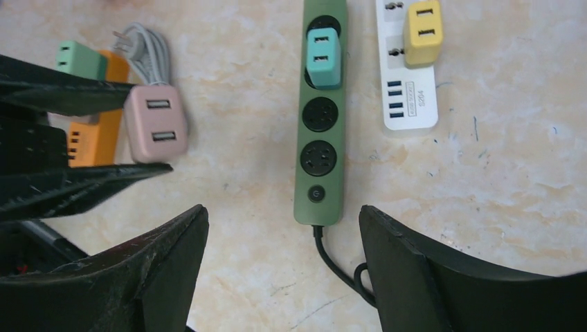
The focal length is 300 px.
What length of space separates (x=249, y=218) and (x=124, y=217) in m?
0.173

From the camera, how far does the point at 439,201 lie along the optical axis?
0.294m

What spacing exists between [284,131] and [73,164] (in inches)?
10.75

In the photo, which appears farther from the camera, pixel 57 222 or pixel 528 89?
pixel 57 222

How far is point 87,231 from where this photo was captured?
0.397 meters

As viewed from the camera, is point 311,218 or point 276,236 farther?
point 276,236

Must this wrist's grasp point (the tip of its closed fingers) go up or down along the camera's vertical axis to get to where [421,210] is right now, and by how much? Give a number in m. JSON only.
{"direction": "down", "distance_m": 0.022}

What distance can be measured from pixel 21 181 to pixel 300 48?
0.288m

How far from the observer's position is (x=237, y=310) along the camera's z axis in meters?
0.332

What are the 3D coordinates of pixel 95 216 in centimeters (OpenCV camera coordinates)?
(-26.5, 6.4, 39.7)

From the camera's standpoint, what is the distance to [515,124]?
0.934 feet

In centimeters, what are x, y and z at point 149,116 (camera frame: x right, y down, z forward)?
(-7.9, -2.8, 16.4)

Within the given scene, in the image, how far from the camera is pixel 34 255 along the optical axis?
0.399m

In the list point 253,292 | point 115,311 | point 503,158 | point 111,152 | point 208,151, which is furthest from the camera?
point 111,152

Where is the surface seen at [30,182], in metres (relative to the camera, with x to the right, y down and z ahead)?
(-0.134, 0.007, 0.151)

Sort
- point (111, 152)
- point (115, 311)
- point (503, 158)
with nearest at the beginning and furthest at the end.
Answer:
point (115, 311) → point (503, 158) → point (111, 152)

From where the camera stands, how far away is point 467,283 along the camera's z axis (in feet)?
0.200

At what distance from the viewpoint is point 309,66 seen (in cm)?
26.3

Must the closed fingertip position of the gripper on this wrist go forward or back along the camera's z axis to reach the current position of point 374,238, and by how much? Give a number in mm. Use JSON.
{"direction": "back", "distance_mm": 24}

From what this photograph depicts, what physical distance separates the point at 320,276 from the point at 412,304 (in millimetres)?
239

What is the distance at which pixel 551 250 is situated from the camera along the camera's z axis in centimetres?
26.6

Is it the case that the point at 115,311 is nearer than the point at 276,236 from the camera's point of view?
Yes

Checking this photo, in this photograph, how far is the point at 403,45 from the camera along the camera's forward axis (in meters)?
0.289

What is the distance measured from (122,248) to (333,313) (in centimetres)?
26.8

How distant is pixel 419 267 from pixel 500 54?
307mm

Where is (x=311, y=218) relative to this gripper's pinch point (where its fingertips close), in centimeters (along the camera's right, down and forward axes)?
(2.1, 3.0, 14.6)

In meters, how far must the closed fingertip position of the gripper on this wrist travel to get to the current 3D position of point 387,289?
0.061
